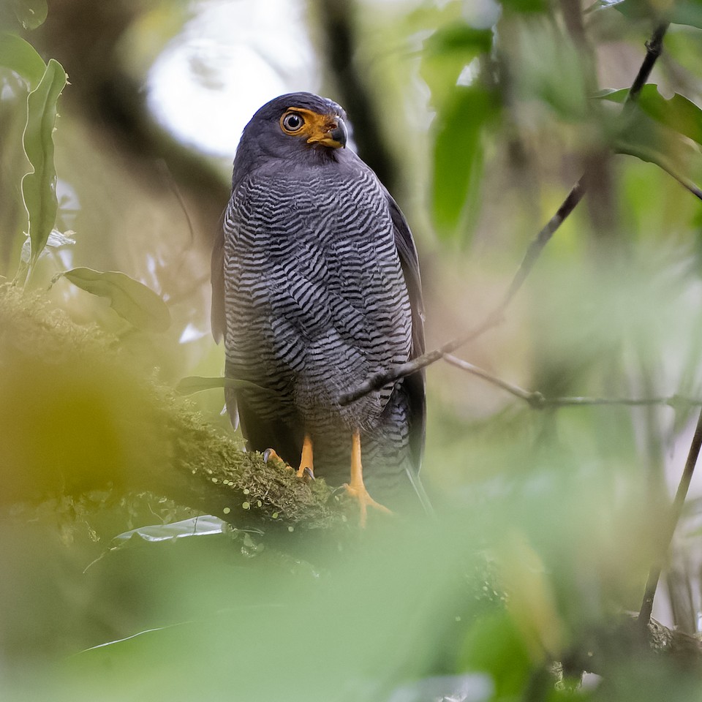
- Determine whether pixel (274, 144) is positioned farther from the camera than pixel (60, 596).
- yes
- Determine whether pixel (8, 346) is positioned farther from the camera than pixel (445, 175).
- no
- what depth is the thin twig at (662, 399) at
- approximately 662mm
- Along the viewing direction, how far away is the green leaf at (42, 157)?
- approximately 695mm
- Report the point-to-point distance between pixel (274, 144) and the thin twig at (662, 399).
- approximately 513mm
